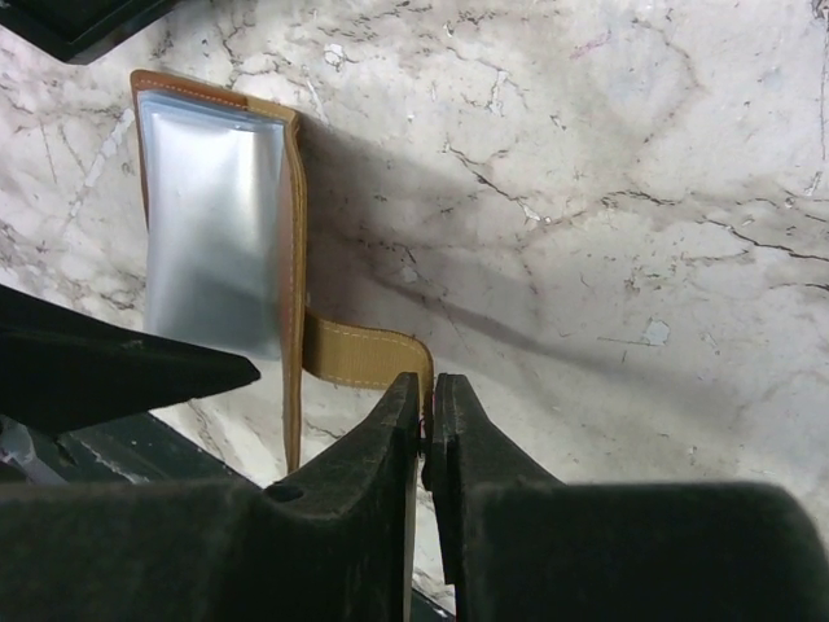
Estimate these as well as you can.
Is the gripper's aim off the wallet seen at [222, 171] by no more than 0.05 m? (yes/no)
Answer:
No
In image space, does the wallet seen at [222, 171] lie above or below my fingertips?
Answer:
Above
